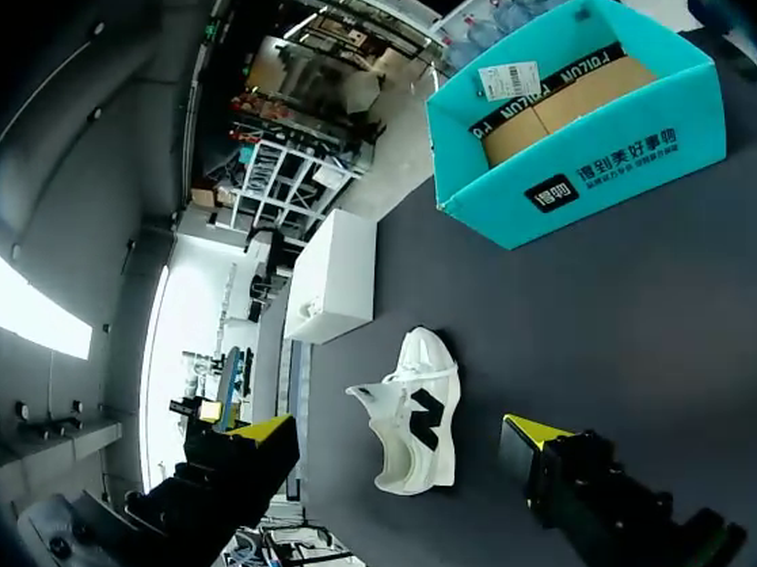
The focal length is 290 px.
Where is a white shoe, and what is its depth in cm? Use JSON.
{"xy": [411, 406], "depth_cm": 42.4}
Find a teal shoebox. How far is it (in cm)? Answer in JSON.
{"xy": [525, 189], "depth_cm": 28.4}
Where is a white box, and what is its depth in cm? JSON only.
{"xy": [330, 304], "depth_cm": 66.3}
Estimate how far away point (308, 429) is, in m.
1.002
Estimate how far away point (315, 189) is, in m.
4.016
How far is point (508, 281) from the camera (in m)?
0.417
